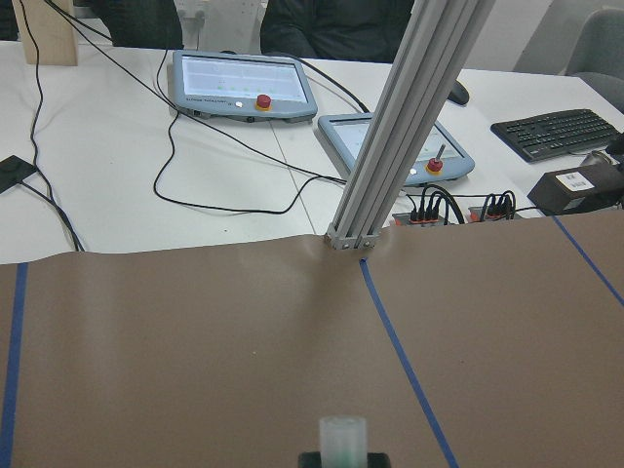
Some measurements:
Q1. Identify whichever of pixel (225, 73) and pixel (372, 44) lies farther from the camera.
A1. pixel (372, 44)

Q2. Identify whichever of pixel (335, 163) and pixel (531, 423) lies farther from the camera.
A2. pixel (335, 163)

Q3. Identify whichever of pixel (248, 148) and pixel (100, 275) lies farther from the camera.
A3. pixel (248, 148)

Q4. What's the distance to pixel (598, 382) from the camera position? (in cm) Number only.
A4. 57.2

